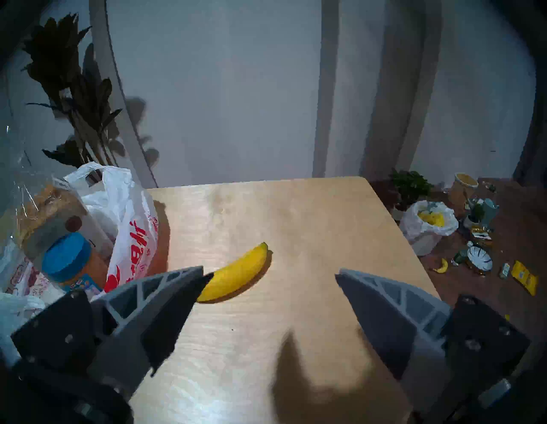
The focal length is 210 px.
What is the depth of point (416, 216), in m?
1.079
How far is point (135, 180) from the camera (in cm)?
146.5
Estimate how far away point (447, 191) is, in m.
1.671
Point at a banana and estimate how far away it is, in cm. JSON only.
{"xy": [237, 275], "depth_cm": 26.9}
